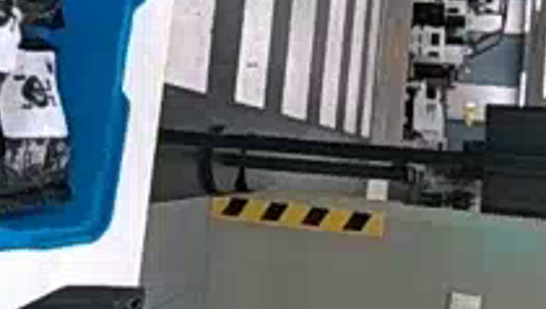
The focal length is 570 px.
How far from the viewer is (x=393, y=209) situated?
8.735ft

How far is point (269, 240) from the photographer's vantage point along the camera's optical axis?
101.93 inches

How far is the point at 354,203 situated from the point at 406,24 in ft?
18.431

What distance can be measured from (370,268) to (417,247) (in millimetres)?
223

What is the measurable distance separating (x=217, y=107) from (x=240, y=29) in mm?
433

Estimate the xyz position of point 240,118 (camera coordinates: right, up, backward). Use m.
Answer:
(-0.153, 0.187, -2.909)

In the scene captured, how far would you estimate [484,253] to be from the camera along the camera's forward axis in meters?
2.274

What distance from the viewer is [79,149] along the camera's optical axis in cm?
47.5

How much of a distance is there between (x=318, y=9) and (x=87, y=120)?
147.28 inches

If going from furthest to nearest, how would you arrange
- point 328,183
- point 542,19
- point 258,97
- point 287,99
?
1. point 542,19
2. point 328,183
3. point 287,99
4. point 258,97

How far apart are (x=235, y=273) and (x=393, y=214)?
30.23 inches

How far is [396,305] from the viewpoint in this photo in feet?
7.852

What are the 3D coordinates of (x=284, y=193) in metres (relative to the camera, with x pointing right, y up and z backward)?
(0.071, -0.195, -2.897)

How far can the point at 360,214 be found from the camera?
2.470 m

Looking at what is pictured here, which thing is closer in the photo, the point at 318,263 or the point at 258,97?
the point at 318,263

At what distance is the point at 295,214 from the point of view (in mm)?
2574

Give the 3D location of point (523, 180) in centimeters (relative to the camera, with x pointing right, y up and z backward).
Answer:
(75.0, -7.9, -160.8)

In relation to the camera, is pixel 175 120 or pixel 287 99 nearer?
pixel 175 120

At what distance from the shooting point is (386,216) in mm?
2452

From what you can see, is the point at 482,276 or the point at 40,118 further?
the point at 482,276

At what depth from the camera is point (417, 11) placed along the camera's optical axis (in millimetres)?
9463

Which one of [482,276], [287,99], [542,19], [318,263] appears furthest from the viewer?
[542,19]

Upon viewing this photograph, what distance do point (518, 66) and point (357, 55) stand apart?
625.5 centimetres
